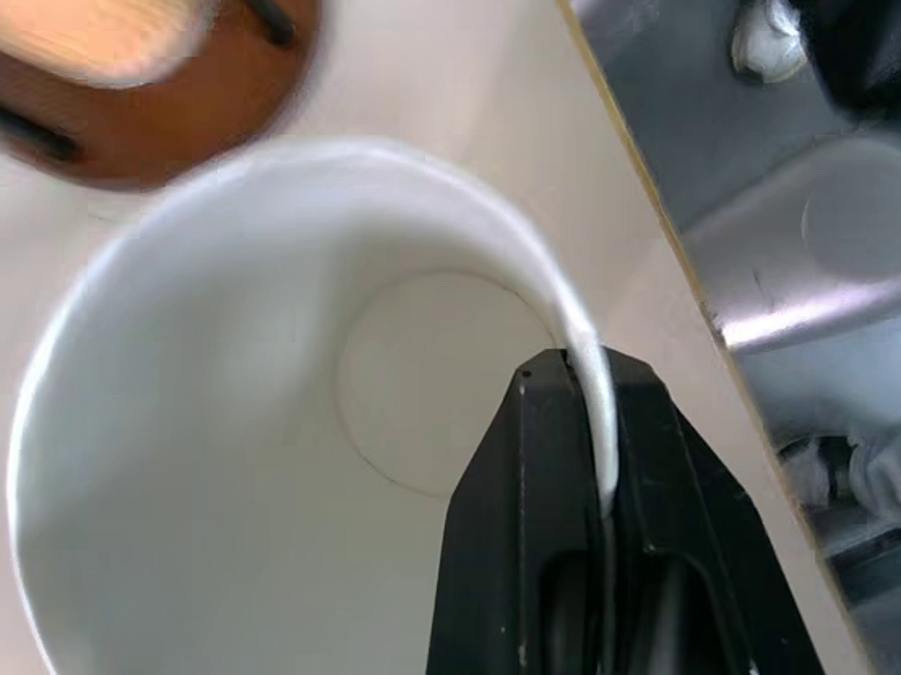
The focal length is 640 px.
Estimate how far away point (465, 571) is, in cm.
6.0
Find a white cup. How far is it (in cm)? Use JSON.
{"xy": [263, 390], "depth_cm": 12.5}
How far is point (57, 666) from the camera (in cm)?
7.3
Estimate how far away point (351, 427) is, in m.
0.140
